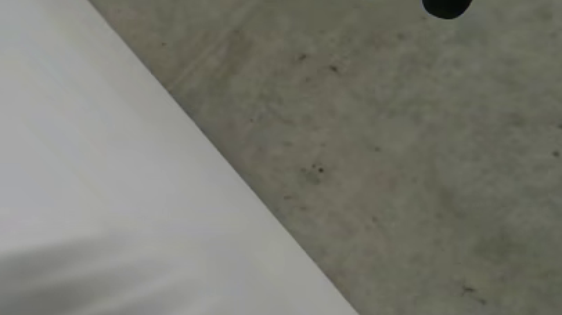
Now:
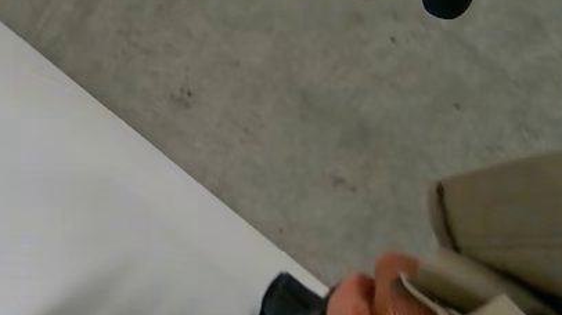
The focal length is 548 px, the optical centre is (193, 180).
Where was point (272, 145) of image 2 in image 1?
[399, 238]
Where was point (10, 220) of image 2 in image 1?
[156, 286]
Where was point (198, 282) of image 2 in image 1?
out of view
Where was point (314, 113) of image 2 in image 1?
[453, 215]
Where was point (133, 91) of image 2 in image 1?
[263, 156]
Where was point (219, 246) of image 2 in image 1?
out of view
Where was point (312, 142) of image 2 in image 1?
[444, 244]
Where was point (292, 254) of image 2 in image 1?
out of view
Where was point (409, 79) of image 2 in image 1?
out of view
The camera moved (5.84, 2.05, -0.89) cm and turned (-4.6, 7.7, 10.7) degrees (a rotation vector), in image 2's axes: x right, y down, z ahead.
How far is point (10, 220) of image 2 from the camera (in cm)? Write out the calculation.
In image 1: (156, 286)
Lens distortion: small
Without the rotation = (156, 286) rotated by (4.6, -7.7, -10.7) degrees = (99, 254)
Disparity in x = 99 - 10 = 89 px
Pixels from centre = 99 - 193 = -94 px
Depth = (focal length * move right - pixels from centre * move ahead) / disparity = (548 * 5.84 - (-94) * (-0.89)) / 89 = (3200.32 - 83.66) / 89 = 3116.66 / 89 = 35.0 cm
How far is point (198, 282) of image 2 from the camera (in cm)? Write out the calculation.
In image 1: out of view, so can't triangulate
Depth: about 43.7 cm
